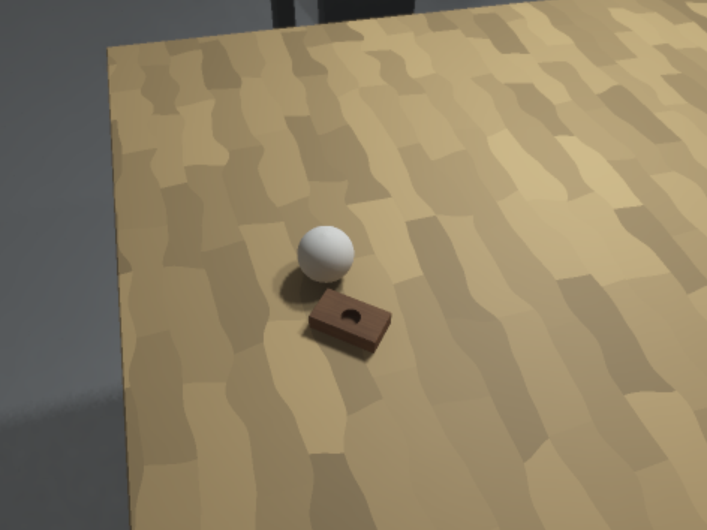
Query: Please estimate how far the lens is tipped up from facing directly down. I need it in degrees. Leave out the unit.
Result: 42
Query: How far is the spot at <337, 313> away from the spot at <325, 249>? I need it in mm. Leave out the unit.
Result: 61
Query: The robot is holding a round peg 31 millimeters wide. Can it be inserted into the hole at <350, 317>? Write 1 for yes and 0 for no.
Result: 0
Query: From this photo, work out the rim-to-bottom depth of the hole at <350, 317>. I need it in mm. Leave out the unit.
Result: 9
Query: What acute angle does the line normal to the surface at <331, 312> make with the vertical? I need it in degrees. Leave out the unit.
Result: 1
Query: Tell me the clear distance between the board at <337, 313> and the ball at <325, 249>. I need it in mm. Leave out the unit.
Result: 8
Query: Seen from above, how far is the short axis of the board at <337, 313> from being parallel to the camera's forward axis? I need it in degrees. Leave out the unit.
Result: 26
